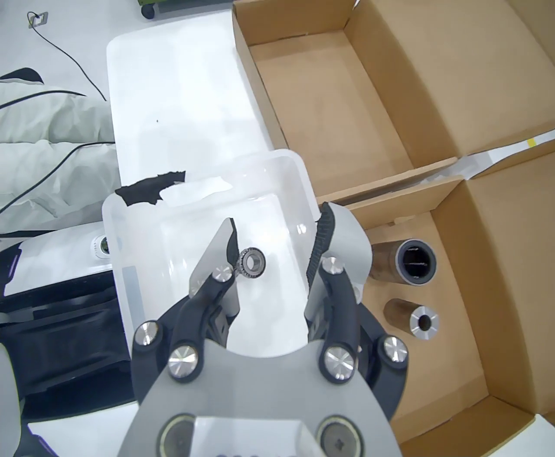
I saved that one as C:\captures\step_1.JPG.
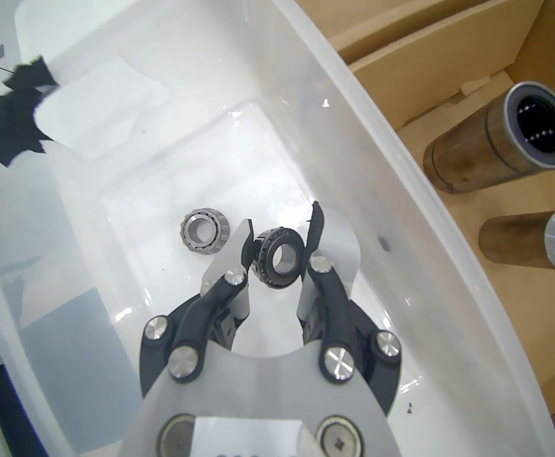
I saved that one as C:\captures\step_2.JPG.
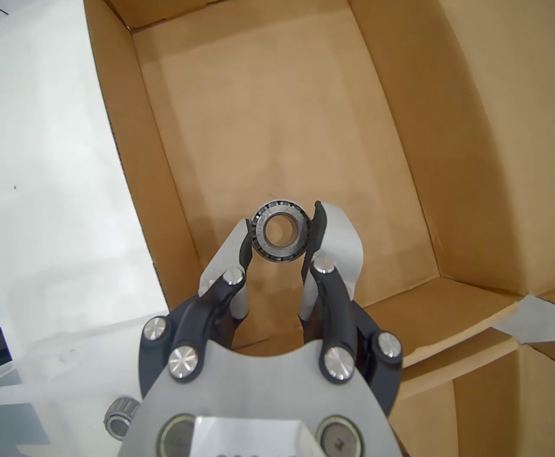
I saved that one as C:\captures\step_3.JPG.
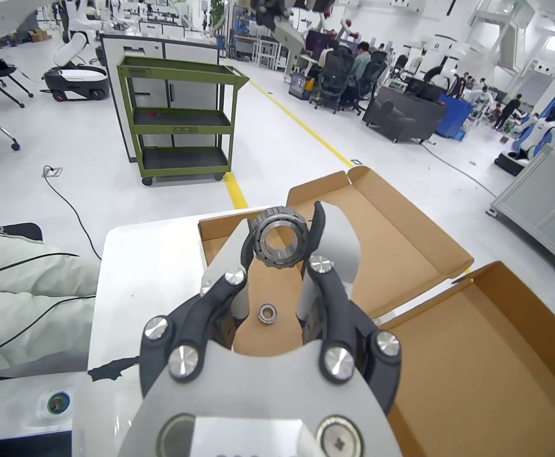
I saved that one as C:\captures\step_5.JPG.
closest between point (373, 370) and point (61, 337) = point (373, 370)
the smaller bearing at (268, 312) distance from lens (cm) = 41.3
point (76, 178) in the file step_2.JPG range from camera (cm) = 19.0
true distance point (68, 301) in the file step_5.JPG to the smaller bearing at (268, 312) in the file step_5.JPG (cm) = 52.5
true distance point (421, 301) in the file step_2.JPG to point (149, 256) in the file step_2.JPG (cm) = 20.1
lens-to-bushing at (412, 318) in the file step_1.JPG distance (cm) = 22.3
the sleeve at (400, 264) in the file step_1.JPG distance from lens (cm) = 21.5
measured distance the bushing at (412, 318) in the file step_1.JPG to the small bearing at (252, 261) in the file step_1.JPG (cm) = 19.8
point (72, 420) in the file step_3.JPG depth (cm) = 17.7
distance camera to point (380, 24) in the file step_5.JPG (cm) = 430.5
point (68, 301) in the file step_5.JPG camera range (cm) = 49.8
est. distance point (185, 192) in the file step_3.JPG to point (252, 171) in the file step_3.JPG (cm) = 5.9
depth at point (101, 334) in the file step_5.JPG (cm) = 34.5
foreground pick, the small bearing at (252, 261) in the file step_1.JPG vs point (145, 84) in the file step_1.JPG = small bearing at (252, 261) in the file step_1.JPG
